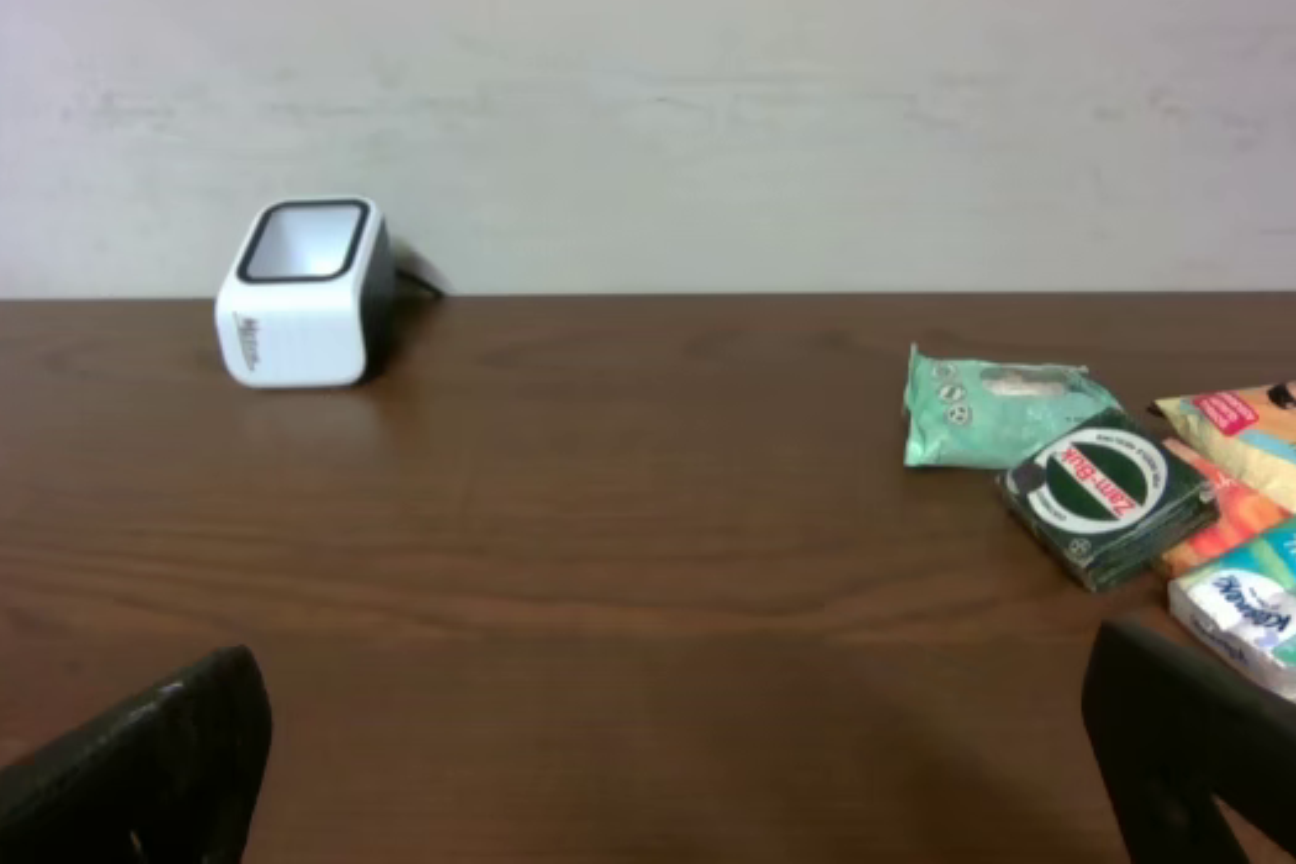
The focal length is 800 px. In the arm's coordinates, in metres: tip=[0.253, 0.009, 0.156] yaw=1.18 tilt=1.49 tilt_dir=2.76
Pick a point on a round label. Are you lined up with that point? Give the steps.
Round label: at (1102, 490)
Where the gripper would land if it went straight down: below the picture
Offset right in the picture ~ 0.187 m
Offset up in the picture ~ 0.225 m
Picture right, in the arm's axes = (cos(yaw), sin(yaw)) = (cos(1.18), sin(1.18)) = (0.381, 0.925)
Picture up, in the arm's axes = (-sin(yaw), cos(yaw)) = (-0.925, 0.381)
Move = offset right * picture right + offset up * picture up = 0.187 * (0.381, 0.925) + 0.225 * (-0.925, 0.381) = (-0.137, 0.259) m
Goal = tip + move = (0.253, 0.009) + (-0.137, 0.259) = (0.116, 0.268) m
Distance to move = sqrt((-0.137)**2 + 0.259**2) = 0.293 m
Lined up (within 0.02 m)? 0.293 >= 0.02, so no
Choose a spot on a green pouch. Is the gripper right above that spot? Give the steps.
Green pouch: at (988, 408)
Where the gripper would land if it went straight down: below the picture
Offset right in the picture ~ 0.161 m
Offset up in the picture ~ 0.296 m
Picture right, in the arm's axes = (cos(yaw), sin(yaw)) = (cos(1.18), sin(1.18)) = (0.381, 0.925)
Picture up, in the arm's axes = (-sin(yaw), cos(yaw)) = (-0.925, 0.381)
Move = offset right * picture right + offset up * picture up = 0.161 * (0.381, 0.925) + 0.296 * (-0.925, 0.381) = (-0.212, 0.262) m
Goal = tip + move = (0.253, 0.009) + (-0.212, 0.262) = (0.041, 0.271) m
Distance to move = sqrt((-0.212)**2 + 0.262**2) = 0.337 m
Lined up (within 0.02 m)? 0.337 >= 0.02, so no
